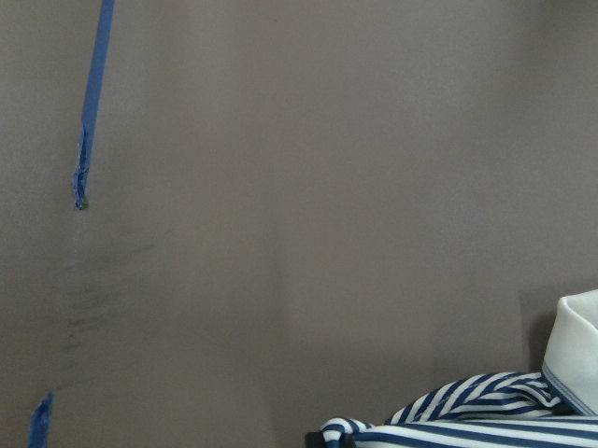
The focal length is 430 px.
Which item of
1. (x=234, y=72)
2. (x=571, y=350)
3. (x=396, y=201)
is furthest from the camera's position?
(x=234, y=72)

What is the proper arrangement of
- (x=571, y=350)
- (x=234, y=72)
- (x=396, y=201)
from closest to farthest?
(x=571, y=350)
(x=396, y=201)
(x=234, y=72)

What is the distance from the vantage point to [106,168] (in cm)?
27.2

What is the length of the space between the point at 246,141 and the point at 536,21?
22.3 centimetres

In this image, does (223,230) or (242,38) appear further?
(242,38)

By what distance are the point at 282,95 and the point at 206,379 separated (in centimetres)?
18.2

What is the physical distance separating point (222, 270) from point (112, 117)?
0.422 feet

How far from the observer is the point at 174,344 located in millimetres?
237

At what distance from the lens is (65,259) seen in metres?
0.253

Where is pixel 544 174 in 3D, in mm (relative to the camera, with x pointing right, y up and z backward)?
(150, 32, -267)

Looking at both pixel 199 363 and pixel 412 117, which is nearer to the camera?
pixel 199 363

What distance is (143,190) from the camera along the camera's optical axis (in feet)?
0.875

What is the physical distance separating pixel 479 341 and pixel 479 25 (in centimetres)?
21.7

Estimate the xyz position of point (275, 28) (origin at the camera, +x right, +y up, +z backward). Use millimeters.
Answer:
(-17, 140, -306)

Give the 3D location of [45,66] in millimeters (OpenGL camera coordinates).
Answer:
(-175, 110, -298)

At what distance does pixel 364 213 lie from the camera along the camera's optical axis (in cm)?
26.0

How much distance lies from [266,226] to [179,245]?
0.052 metres

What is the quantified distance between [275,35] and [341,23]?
48mm

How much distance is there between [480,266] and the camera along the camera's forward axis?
24.9cm

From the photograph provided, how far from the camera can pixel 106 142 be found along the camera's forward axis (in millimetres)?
278

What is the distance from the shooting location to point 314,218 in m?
0.260

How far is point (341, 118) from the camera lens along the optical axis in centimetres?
28.2

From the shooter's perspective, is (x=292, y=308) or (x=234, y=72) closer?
(x=292, y=308)
